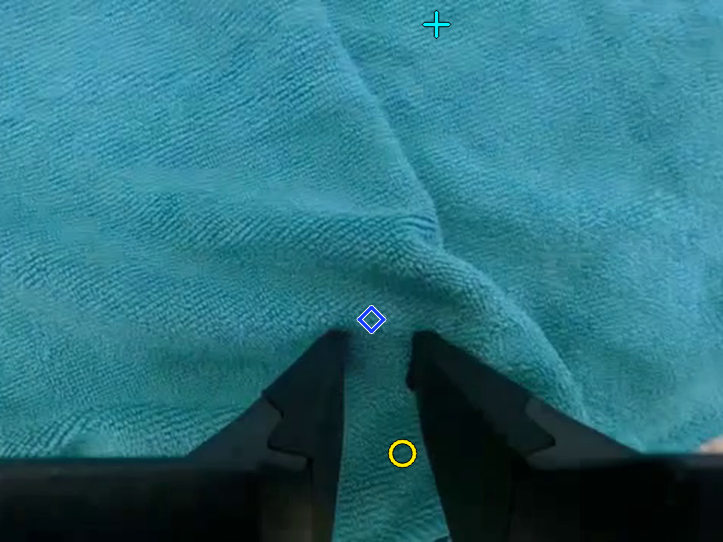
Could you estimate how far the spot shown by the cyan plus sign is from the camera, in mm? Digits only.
121
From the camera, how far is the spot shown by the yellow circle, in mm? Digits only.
115
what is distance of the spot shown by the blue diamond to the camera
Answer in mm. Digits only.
112
